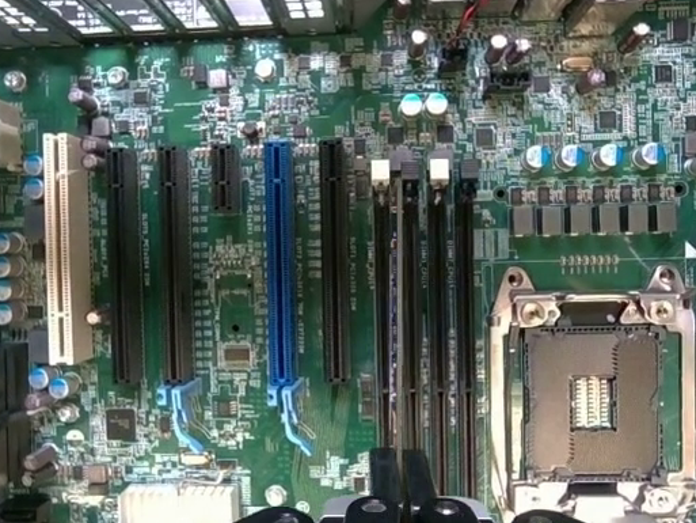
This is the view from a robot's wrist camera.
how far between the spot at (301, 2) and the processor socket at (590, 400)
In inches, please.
7.0

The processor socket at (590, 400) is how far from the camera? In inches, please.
7.8

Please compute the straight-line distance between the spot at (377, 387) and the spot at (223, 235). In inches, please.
3.3

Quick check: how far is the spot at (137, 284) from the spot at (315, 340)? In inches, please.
2.8

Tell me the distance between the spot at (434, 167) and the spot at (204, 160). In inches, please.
3.5

